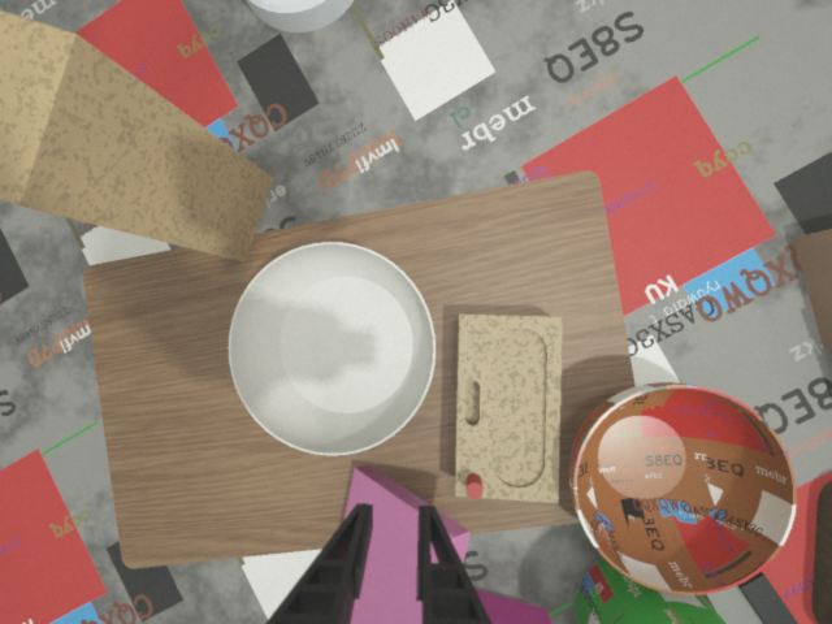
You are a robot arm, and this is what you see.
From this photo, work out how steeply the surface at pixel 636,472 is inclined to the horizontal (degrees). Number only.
0
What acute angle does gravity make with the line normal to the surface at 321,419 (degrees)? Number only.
52
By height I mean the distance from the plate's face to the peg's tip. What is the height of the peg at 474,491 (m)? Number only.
0.015
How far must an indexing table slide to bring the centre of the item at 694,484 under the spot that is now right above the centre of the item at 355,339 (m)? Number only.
0.200
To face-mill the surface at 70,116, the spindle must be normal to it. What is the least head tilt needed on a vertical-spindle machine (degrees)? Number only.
90
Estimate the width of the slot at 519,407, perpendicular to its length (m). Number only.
0.030
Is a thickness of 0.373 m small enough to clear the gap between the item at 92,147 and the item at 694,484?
no
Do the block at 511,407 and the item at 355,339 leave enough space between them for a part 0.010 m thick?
yes
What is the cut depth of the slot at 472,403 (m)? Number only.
0.010
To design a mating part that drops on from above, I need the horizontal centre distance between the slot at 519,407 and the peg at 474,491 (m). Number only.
0.051
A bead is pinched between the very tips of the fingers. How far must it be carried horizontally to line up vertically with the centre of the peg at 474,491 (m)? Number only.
0.046
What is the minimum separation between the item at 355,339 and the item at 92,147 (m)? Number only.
0.031
